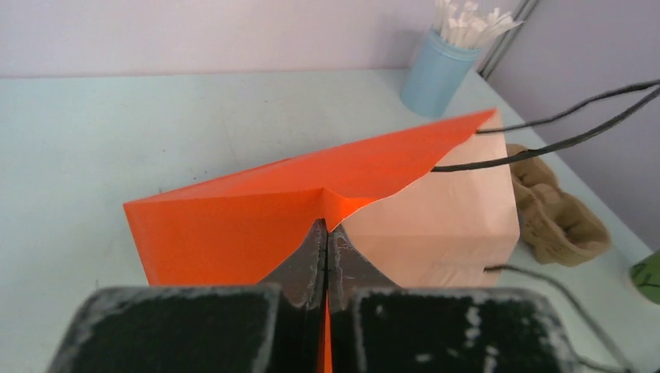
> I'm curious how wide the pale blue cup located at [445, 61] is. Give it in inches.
I'd say 3.8in.
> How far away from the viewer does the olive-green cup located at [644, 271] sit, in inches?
The camera is 20.4in from the olive-green cup located at [644, 271].
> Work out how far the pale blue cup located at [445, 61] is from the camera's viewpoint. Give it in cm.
The depth is 61.4cm.
